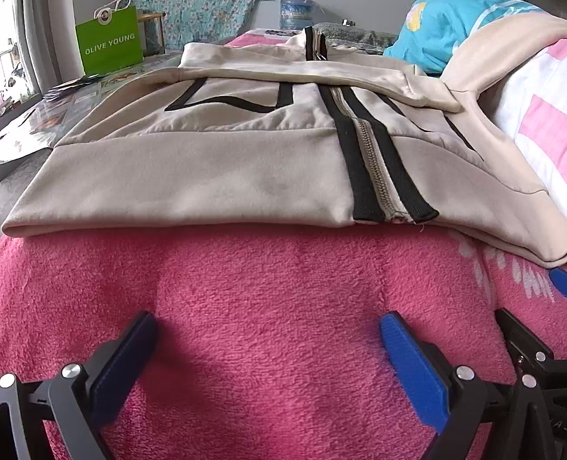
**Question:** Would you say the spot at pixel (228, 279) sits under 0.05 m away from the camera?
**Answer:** no

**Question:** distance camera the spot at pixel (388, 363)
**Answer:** The spot at pixel (388, 363) sits about 9.5 cm away.

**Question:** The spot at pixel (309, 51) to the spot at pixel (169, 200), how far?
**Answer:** It comes to 47.3 cm.

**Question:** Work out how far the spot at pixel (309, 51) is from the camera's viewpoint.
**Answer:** 44.4 cm or so.

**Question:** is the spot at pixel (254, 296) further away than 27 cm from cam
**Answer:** no

